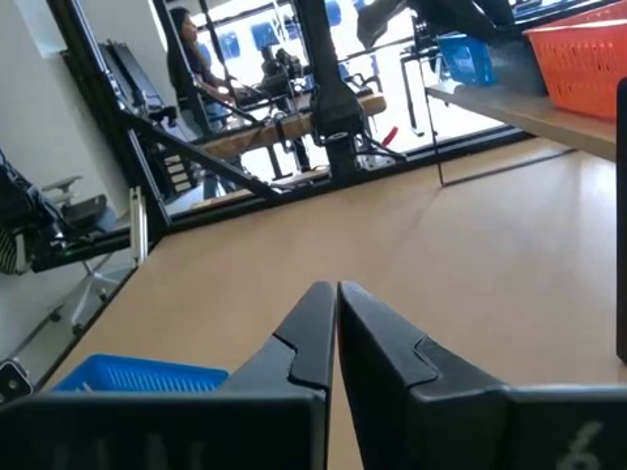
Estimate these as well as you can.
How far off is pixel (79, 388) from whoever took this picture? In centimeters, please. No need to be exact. 34 cm
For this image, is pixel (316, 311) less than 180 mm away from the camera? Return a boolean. True
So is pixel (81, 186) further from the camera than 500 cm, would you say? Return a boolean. False
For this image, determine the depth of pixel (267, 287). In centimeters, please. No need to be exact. 51 cm
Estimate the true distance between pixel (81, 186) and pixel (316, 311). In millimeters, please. 3788 mm
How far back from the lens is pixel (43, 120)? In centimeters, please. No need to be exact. 316 cm
